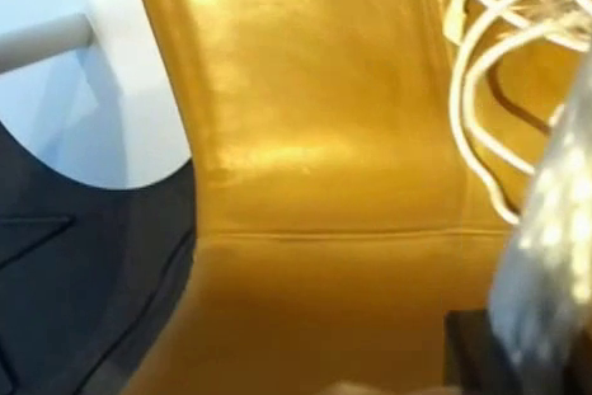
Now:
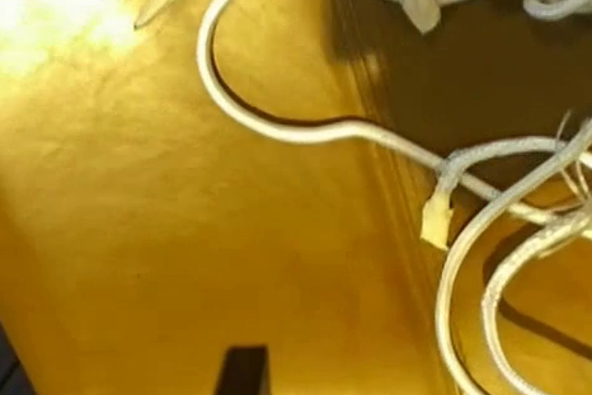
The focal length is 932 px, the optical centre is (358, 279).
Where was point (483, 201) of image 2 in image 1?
[484, 7]
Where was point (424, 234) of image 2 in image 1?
[445, 31]
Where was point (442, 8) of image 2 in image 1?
out of view
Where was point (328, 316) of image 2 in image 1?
[377, 89]
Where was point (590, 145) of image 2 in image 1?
out of view
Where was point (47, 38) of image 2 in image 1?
out of view
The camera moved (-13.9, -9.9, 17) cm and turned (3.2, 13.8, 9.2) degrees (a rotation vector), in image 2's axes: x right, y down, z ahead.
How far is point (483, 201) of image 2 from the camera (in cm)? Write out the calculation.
Same point in image 1: (484, 7)
Lens distortion: small
Without the rotation = (484, 7) rotated by (-3.2, -13.8, -9.2) degrees = (219, 64)
Parallax in x = 219 - 483 = -264 px
Pixels from centre = 219 - 358 = -139 px
Depth = (focal length × move right - pixels from centre × move ahead) / parallax = (932 × (-13.9) - (-139) × 17) / (-264) = (-12954.8 - (-2363)) / (-264) = -10591.8 / (-264) = 40.1 cm
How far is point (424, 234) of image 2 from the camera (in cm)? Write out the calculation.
Same point in image 1: (445, 31)
Lens distortion: small
Without the rotation = (445, 31) rotated by (-3.2, -13.8, -9.2) degrees = (184, 91)
Parallax in x = 184 - 424 = -240 px
Pixels from centre = 184 - 358 = -174 px
Depth = (focal length × move right - pixels from centre × move ahead) / parallax = (932 × (-13.9) - (-174) × 17) / (-240) = (-12954.8 - (-2958)) / (-240) = -9996.8 / (-240) = 41.7 cm
